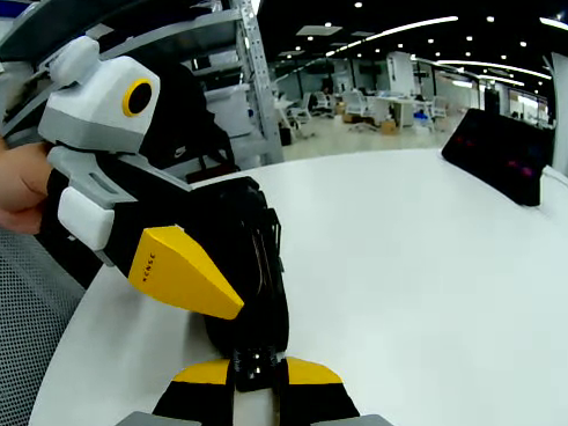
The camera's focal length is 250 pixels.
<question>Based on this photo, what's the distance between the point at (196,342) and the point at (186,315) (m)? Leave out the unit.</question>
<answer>0.027</answer>
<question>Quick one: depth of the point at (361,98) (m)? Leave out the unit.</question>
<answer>4.170</answer>
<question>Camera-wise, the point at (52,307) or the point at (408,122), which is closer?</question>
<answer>point at (52,307)</answer>
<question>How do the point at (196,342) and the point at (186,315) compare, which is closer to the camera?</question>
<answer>point at (196,342)</answer>
